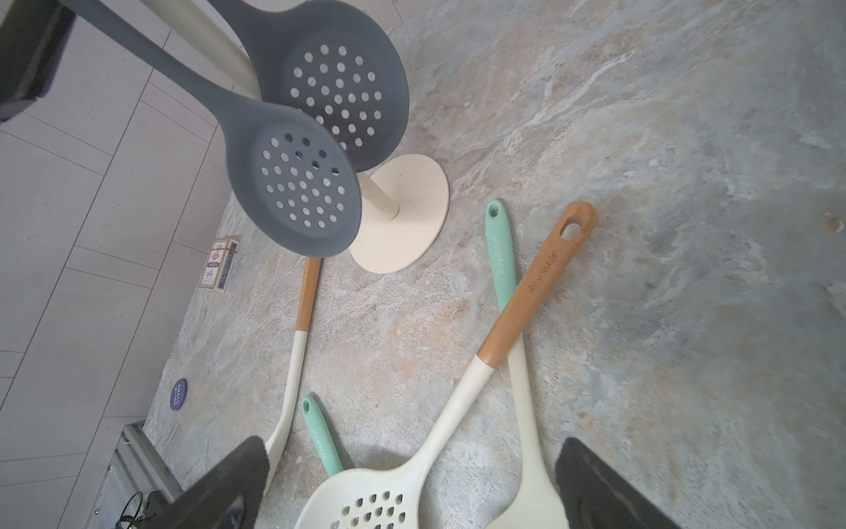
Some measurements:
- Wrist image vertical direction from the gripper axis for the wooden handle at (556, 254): Up.
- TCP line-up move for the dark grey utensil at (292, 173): Left by 7.9 cm and up by 5.9 cm.
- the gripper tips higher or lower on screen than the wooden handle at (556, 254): Lower.
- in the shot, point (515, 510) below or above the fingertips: Below.
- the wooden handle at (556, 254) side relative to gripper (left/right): Right.
